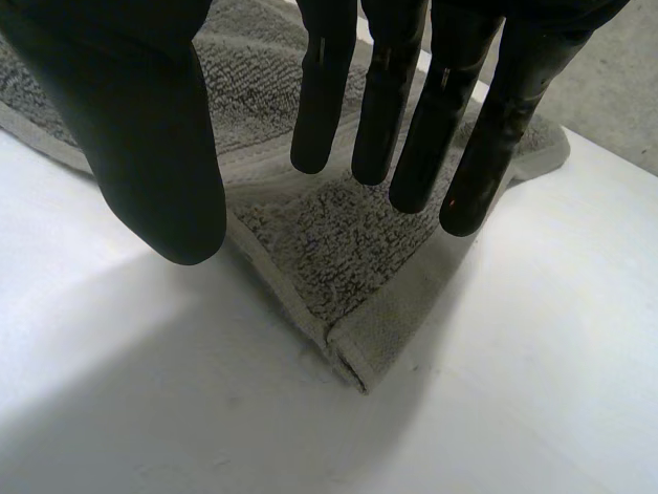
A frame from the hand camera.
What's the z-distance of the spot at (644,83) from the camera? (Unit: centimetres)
49.2

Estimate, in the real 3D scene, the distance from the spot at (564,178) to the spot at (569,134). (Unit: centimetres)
14.1

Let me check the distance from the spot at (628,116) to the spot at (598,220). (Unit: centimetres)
22.6

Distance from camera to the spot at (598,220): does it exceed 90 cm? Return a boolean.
false

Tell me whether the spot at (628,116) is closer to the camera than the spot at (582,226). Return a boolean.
false

